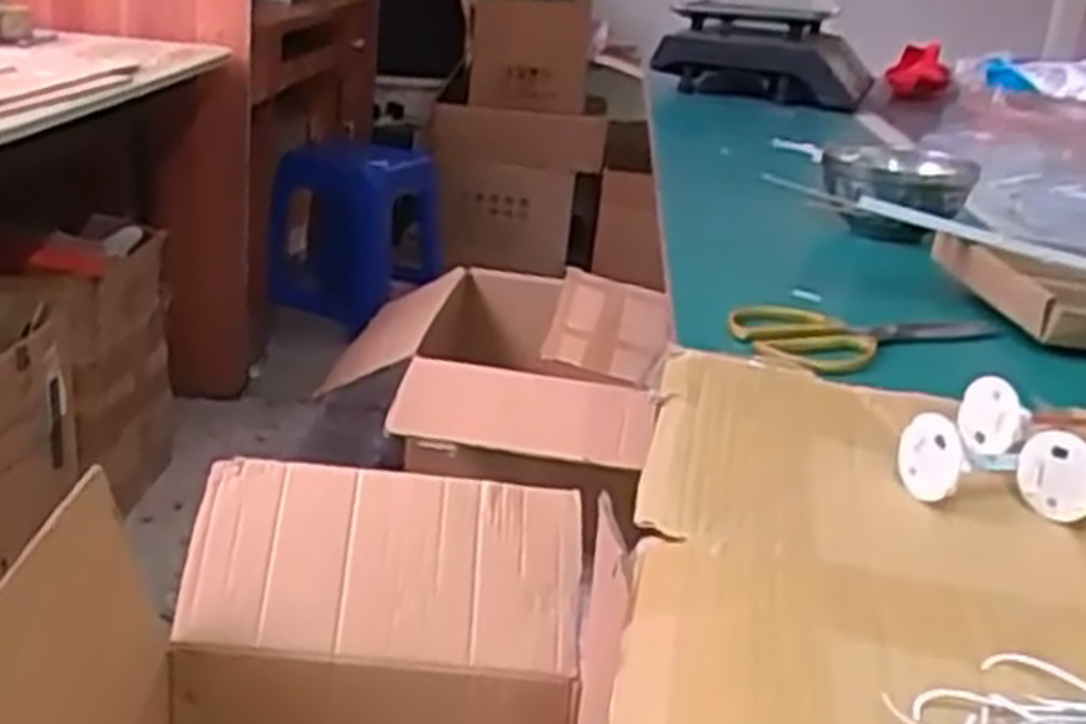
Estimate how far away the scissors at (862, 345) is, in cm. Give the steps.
Edge pixels: (727, 317), (991, 336)
Physical span across the view: about 16.9 cm
Span in the image = sqrt((991 - 727)^2 + (336 - 317)^2) = 265 px
Focal length: about 1140 px
Depth = focal length * physical span / span in the image = 1140 * 16.9 / 265 = 72.7 cm
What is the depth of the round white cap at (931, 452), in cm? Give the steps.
Edge pixels: (931, 411), (931, 505)
Physical span across the view: about 4.2 cm
Span in the image = 505 - 411 = 94 px
Depth = focal length * physical span / span in the image = 1140 * 4.2 / 94 = 50.9 cm
